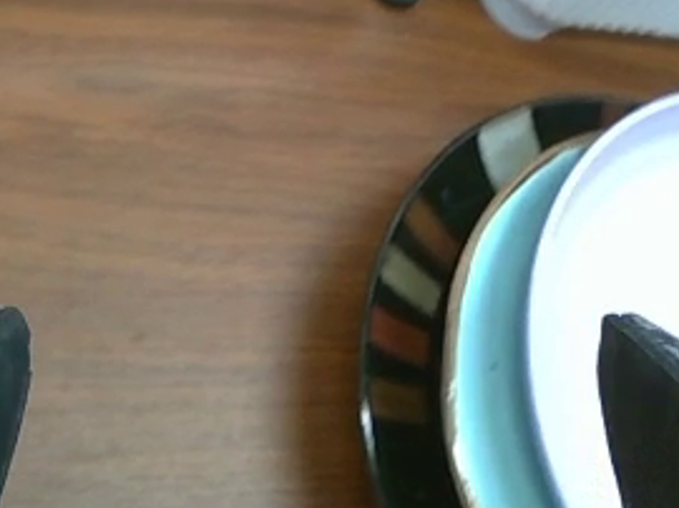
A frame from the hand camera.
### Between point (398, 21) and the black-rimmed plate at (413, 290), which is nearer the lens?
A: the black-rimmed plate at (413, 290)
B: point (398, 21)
A: the black-rimmed plate at (413, 290)

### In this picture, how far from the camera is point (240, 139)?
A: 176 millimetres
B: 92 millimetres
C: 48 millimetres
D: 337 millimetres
D: 337 millimetres

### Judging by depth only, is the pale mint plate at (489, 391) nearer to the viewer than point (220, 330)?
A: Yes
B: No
A: Yes

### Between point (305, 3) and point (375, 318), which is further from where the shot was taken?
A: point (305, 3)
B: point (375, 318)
A: point (305, 3)

